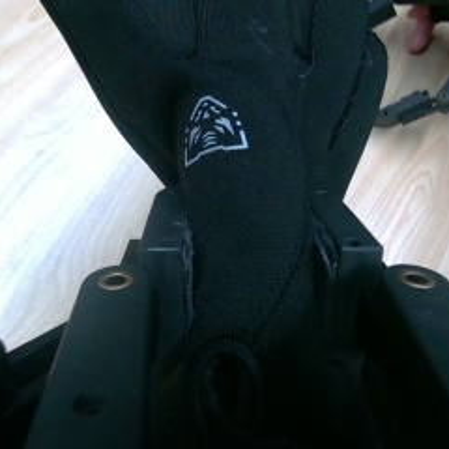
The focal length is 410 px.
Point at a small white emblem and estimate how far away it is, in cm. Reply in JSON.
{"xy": [212, 131], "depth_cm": 9.6}
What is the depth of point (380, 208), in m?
0.284
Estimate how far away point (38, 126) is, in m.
0.265
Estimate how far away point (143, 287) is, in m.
0.075
